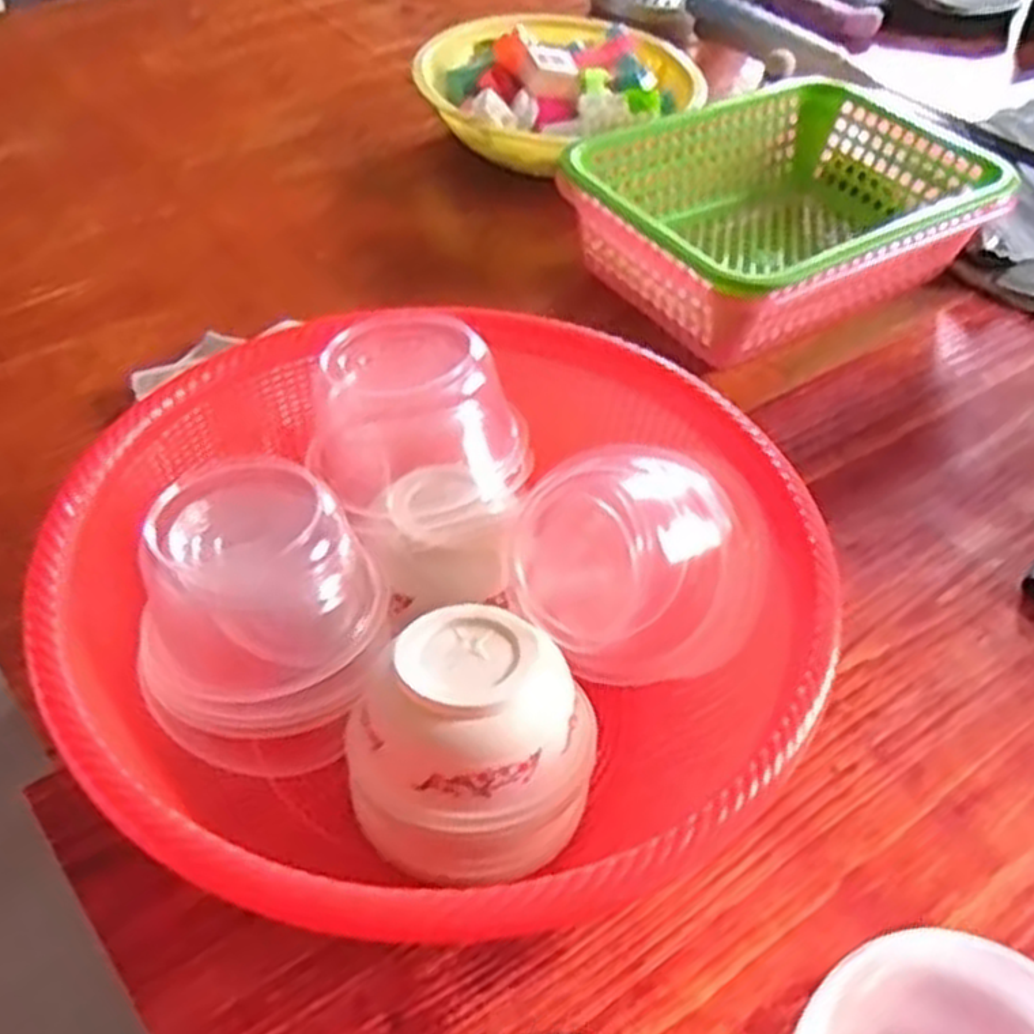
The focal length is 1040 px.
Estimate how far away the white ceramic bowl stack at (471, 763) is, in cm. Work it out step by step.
Edge pixels: (471, 604), (471, 885)
Physical span ≈ 12.7 cm
Span in the image = 885 - 604 = 281 px
Distance from the camera = focal length × physical span / span in the image = 1040 × 12.7 / 281 = 47.0 cm
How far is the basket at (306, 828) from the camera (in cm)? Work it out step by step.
Edge pixels: (22, 623), (841, 623)
Physical span ≈ 39.1 cm
Span in the image = 841 - 22 = 819 px
Distance from the camera = focal length × physical span / span in the image = 1040 × 39.1 / 819 = 49.7 cm
